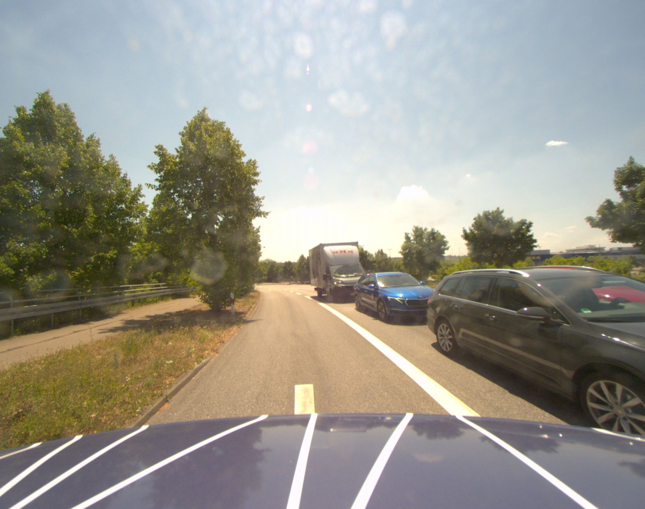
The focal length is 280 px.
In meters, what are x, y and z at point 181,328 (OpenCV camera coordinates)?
(-4.37, 2.30, 8.44)

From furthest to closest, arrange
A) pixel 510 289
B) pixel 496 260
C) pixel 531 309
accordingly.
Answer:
pixel 496 260, pixel 531 309, pixel 510 289

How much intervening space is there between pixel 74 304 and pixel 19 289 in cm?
275

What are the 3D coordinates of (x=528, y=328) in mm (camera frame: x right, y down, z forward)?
(2102, 763, 2900)

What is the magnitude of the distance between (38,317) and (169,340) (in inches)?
200

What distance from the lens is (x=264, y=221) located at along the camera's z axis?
473 inches

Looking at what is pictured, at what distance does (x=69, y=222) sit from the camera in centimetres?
1227

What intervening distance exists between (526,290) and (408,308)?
14.5 ft

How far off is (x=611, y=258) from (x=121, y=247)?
172ft

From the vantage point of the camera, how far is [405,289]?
894 cm

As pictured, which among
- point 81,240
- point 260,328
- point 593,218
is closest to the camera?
point 260,328

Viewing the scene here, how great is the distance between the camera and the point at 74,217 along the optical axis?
33.9 ft

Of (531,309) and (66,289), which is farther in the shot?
(66,289)

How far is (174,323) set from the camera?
9.34 meters

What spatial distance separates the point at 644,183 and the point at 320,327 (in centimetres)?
2320

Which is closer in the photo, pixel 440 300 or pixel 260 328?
pixel 440 300

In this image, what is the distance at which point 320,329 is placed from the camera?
26.8ft

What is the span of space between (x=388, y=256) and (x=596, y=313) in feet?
210

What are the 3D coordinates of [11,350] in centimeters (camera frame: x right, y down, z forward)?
(-718, 222, 614)

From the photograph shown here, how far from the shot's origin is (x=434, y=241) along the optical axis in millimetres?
40917

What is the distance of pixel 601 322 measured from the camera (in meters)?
3.50

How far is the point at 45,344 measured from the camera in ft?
21.9

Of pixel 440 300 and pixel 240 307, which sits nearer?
pixel 440 300
